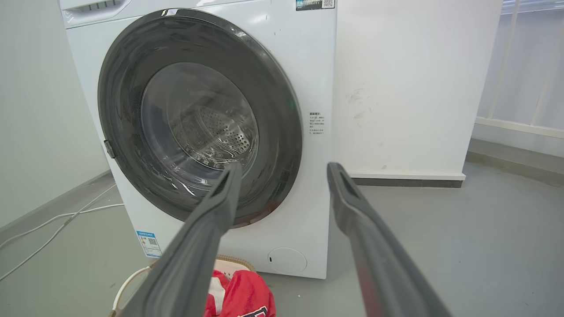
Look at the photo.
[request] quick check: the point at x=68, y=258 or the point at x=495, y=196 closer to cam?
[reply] point at x=68, y=258
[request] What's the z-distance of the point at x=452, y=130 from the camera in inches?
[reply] 38.2
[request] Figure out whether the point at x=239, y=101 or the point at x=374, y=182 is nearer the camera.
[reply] point at x=239, y=101
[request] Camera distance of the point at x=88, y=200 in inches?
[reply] 45.6
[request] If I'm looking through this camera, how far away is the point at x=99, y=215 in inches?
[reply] 40.4
